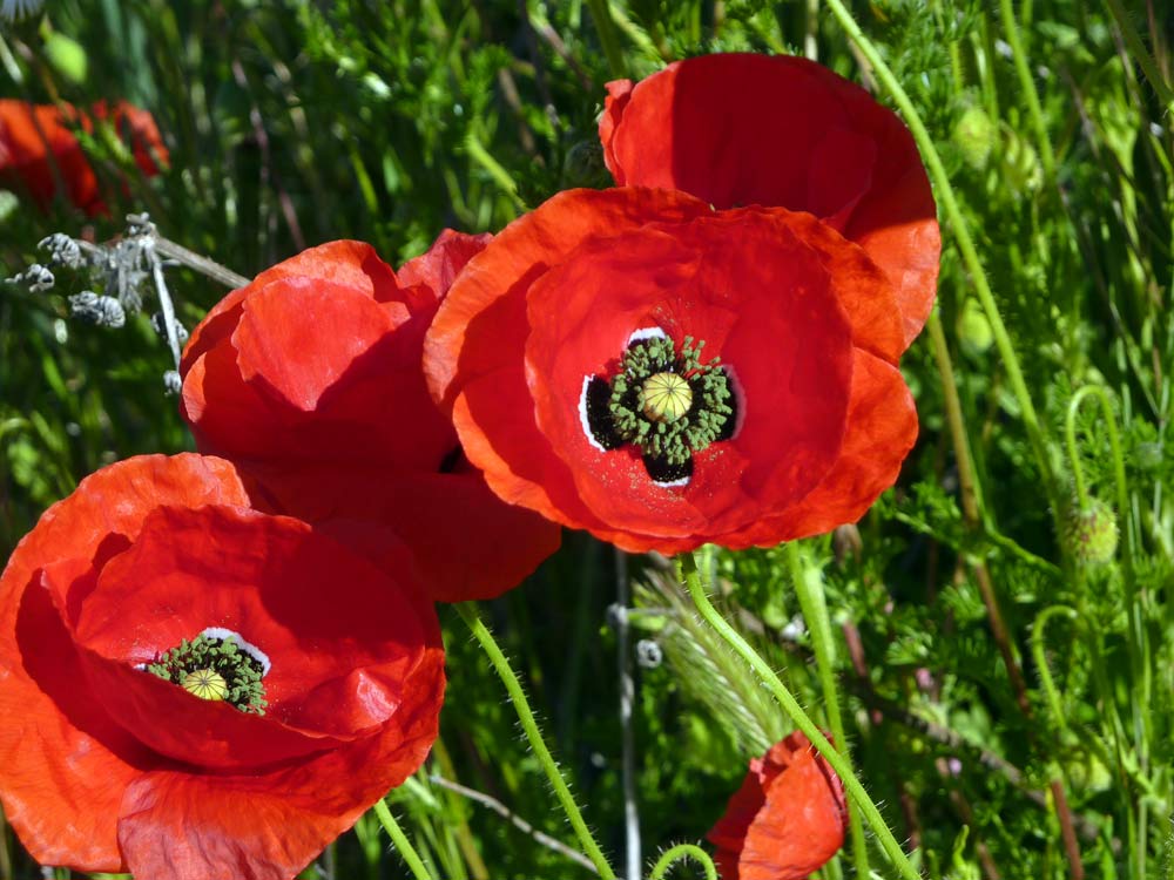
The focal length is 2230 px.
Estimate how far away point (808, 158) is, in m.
0.359
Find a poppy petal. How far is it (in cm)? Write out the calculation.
Location: (783, 155)
Edge pixels: (619, 89), (936, 223)
Size in pixels = √((936 - 619)² + (223 - 89)²) = 344 px
Actual size ≈ 5.5 cm
Depth = focal length × actual size / size in pixels = 2230 × 5.5 / 344 = 35.7 cm
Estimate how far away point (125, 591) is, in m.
0.328
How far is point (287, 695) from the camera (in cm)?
34.6
